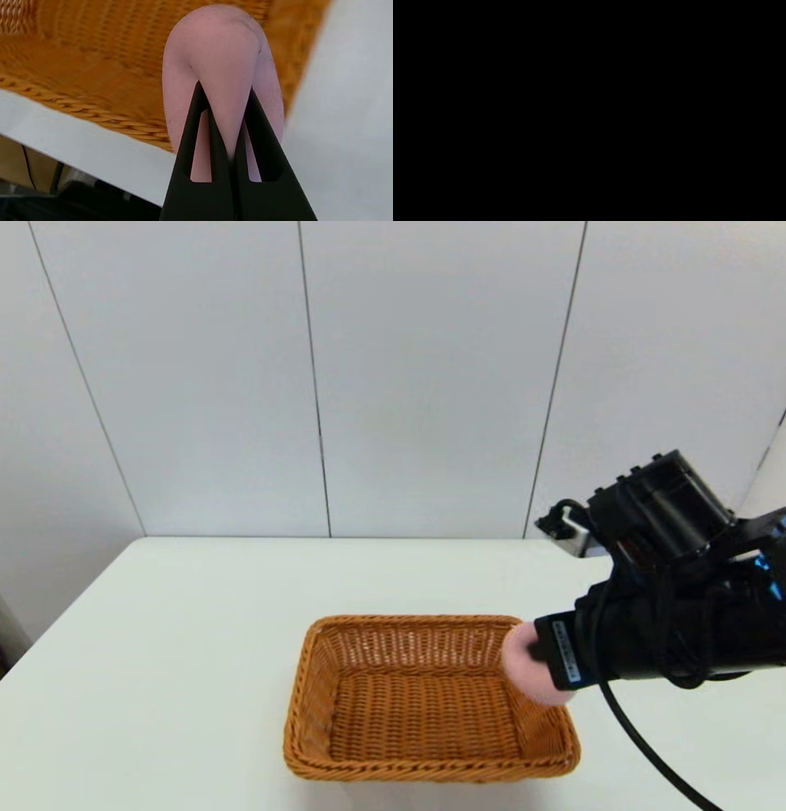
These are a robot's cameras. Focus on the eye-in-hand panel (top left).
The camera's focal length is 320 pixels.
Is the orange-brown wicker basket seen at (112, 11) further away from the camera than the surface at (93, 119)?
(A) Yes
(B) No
A

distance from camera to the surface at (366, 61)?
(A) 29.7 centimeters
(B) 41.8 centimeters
A

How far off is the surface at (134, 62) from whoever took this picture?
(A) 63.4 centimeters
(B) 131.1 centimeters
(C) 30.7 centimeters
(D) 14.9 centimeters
C

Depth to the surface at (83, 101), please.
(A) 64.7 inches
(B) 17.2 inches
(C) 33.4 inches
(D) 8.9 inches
D

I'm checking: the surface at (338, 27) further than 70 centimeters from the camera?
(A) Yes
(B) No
B

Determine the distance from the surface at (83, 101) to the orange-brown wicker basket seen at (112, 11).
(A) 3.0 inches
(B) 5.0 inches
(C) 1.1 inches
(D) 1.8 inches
B

